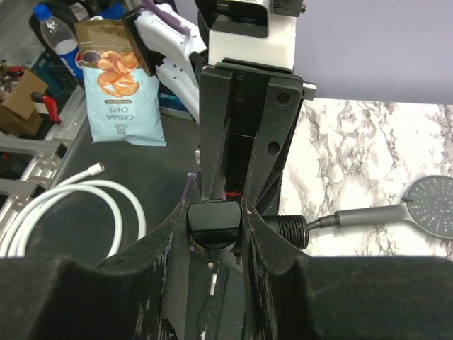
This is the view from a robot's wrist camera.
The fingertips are 388 millimeters off the work surface.
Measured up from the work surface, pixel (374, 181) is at 0 millimeters.
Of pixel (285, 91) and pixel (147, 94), pixel (285, 91) is higher.
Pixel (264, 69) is 393 millimeters above the work surface.
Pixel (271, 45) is 407 millimeters above the work surface.
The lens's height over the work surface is 525 millimeters.
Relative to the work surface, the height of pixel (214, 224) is 409 millimeters.
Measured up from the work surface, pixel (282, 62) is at 397 millimeters.
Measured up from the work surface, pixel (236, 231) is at 405 millimeters.
